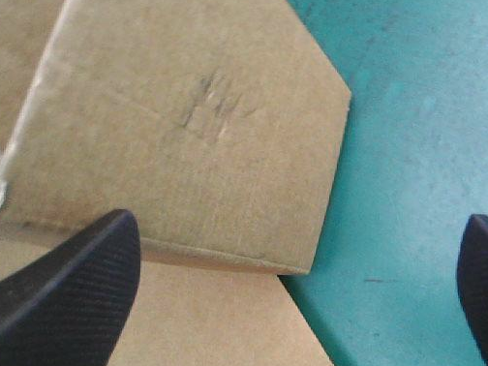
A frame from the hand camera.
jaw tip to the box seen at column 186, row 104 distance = 0.06 meters.
